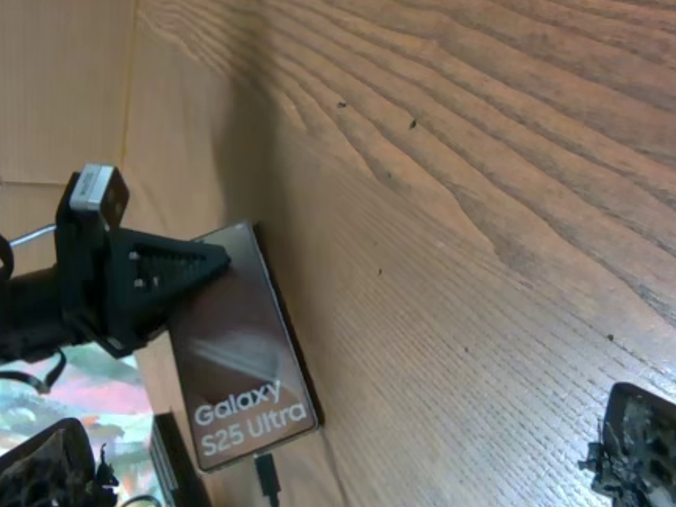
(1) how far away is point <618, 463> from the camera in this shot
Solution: ~0.089m
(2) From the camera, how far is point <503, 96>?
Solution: ~0.194m
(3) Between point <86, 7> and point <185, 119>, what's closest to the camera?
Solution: point <185, 119>
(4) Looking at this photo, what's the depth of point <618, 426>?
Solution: ~0.089m
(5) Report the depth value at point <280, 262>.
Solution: ~0.347m
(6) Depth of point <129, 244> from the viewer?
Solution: ~0.335m
